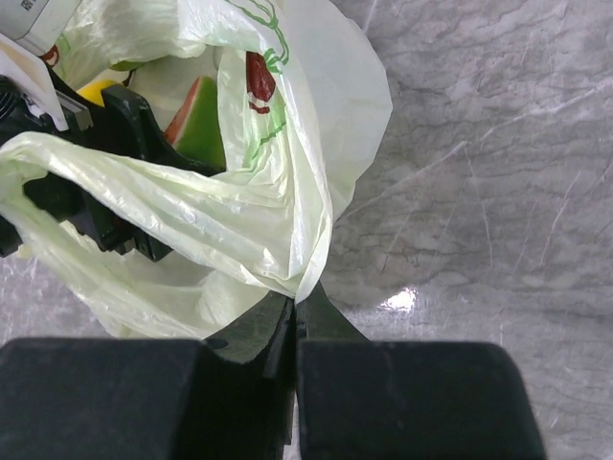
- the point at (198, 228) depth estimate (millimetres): 136
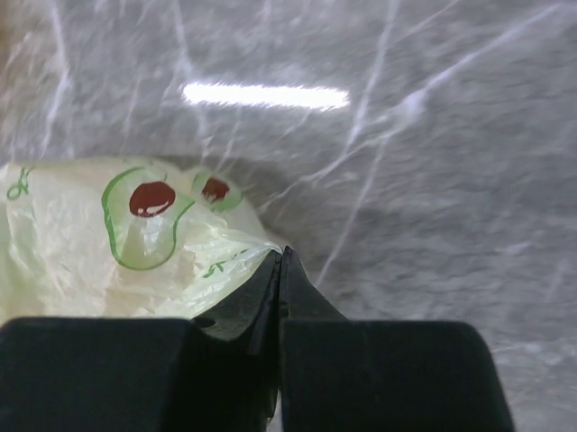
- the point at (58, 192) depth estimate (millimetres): 198
